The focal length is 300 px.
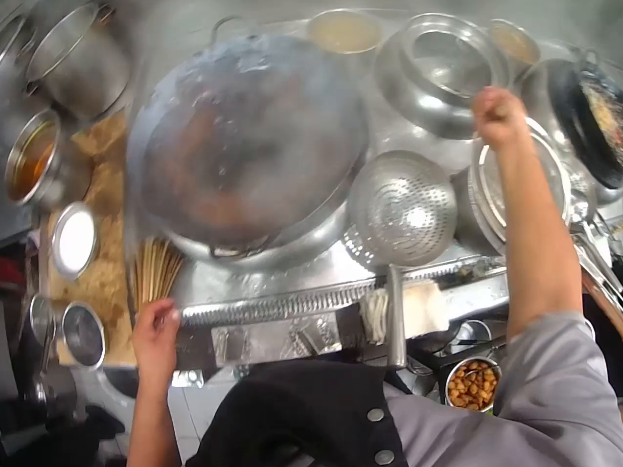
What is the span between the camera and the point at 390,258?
0.618 m

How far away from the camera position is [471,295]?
57.4 centimetres

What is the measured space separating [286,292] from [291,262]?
6.6cm

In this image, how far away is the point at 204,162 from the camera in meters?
0.556

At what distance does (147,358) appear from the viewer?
337 millimetres

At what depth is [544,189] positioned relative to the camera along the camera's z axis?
30.3cm

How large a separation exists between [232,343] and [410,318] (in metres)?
0.340

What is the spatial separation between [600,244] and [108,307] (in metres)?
1.231

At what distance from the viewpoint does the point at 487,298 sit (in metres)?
0.564

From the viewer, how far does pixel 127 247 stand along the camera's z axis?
596 millimetres

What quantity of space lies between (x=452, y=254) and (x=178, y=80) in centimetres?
72.8

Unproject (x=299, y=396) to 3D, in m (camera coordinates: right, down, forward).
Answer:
(-0.017, 0.165, 0.275)

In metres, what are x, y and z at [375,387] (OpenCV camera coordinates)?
(0.062, 0.161, 0.279)

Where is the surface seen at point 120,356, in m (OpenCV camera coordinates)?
(-0.445, 0.277, 0.547)

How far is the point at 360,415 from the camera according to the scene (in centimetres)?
23.1

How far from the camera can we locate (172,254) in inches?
23.43

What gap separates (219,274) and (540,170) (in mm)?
630

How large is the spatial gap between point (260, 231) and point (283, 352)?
255mm
